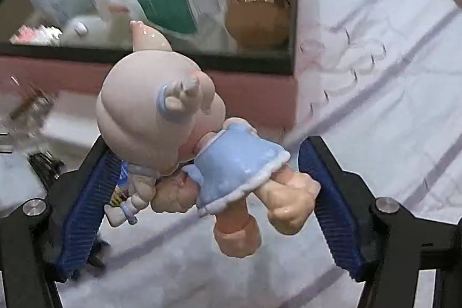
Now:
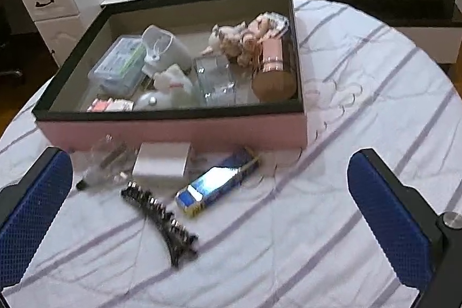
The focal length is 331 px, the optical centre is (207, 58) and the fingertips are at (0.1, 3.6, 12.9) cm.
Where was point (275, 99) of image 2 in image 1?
[258, 45]
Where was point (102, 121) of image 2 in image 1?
[26, 57]
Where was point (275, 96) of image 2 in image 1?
[259, 39]
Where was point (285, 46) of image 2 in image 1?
out of view
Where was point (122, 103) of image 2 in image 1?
[51, 33]
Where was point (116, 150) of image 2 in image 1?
[30, 98]
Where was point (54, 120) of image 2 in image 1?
out of view
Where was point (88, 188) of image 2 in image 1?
out of view
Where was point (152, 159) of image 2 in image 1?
[70, 116]
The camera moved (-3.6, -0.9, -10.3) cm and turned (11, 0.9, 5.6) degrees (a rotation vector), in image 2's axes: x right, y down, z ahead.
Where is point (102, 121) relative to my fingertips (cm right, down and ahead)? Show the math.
Same point in image 1: (26, 57)
Lens distortion: too large to triangulate
Depth by eye ≈ 29.8 cm
Right of the camera ≈ -10.0 cm
Down from the camera ≈ 5.9 cm
From the fingertips = (right, down, depth) - fingertips = (-10.0, 5.9, 29.8) - (0.1, 3.6, 12.9) = (-10.1, 2.3, 16.9) cm
Between the fingers? no
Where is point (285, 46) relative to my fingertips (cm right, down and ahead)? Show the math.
Same point in image 1: out of view, so can't triangulate
Depth by eye ≈ 33.3 cm
Right of the camera = (x - centre x) · depth / focal length = (285 - 207) · 33.3 / 331 = 7.8 cm
Down from the camera = (y - centre y) · depth / focal length = (46 - 58) · 33.3 / 331 = -1.2 cm
From the fingertips = (right, down, depth) - fingertips = (7.8, -1.2, 33.3) - (0.1, 3.6, 12.9) = (7.7, -4.8, 20.4) cm
Between the fingers? no
